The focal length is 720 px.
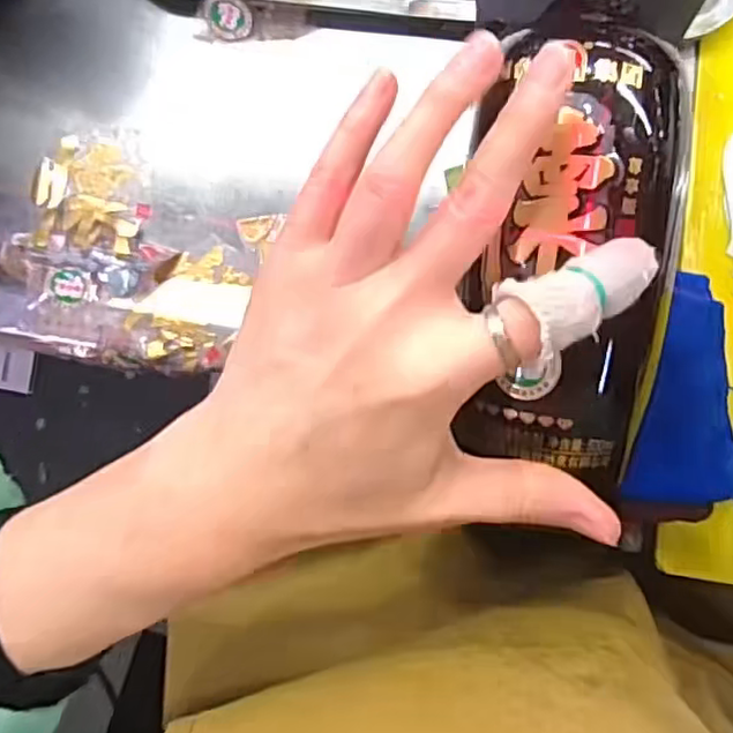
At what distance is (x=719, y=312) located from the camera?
12.41 inches

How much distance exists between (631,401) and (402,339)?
10.9 centimetres

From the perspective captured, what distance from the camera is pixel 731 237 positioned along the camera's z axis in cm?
34.0

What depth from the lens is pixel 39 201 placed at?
15.93 inches

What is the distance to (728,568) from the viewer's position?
33.8cm

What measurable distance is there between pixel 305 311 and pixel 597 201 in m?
0.103

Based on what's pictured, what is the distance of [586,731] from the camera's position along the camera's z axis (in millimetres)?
227

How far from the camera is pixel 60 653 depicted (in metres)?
0.260

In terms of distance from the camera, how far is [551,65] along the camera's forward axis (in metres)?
0.194

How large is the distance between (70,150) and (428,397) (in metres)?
0.292

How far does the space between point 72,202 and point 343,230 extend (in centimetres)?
24.4

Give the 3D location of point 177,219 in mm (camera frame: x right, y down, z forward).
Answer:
(-100, -82, 395)

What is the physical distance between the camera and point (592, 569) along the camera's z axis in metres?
0.380

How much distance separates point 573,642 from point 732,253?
0.202 m

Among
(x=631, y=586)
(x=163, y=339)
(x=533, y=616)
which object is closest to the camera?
(x=533, y=616)

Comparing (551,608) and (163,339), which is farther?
(163,339)

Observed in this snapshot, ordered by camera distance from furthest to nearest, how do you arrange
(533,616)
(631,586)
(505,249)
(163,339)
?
(163,339) → (631,586) → (533,616) → (505,249)

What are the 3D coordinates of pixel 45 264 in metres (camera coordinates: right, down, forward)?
(-0.165, -0.057, 0.397)

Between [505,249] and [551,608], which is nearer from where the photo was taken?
[505,249]

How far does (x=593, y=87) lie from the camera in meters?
0.220

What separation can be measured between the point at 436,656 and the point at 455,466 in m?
0.071

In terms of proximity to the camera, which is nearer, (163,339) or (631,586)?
(631,586)

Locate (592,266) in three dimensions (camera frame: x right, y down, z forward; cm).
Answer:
(7.2, -3.2, 21.5)
